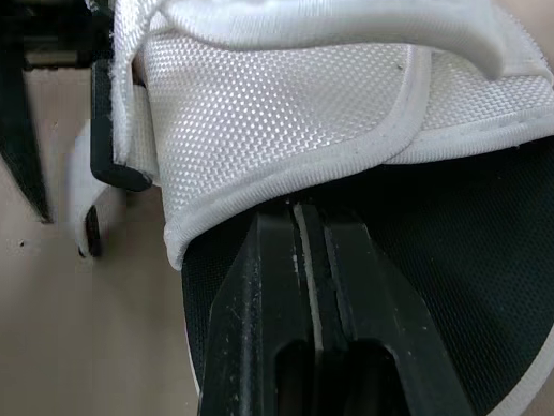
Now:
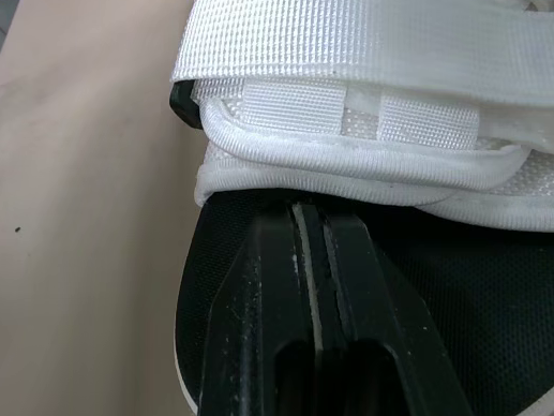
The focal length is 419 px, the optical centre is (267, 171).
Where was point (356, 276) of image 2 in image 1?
on the gripper
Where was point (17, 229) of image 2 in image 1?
[22, 244]
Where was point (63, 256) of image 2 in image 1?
[65, 265]
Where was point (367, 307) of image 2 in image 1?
on the gripper
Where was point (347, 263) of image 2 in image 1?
on the gripper
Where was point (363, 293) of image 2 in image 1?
on the gripper
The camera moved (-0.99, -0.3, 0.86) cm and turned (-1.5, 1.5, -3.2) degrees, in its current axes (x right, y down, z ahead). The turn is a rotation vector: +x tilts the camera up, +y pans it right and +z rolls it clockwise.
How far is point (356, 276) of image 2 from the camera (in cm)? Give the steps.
Same point in image 1: it moves with the camera, so can't triangulate
Estimated depth ≈ 6.4 cm
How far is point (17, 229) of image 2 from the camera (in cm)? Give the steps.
Same point in image 1: (22, 244)
Lens distortion: small
Corrected for the turn = (22, 244) rotated by (1.5, -1.5, 3.2) degrees = (5, 220)
Disparity in x = 5 − 17 = -12 px
Pixels from centre = 5 − 267 = -262 px
Depth = (focal length × move right − pixels from centre × move ahead) / disparity = (419 × (-0.99) − (-262) × 0.86) / (-12) = (-414.81 − (-225.32)) / (-12) = -189.49 / (-12) = 15.8 cm
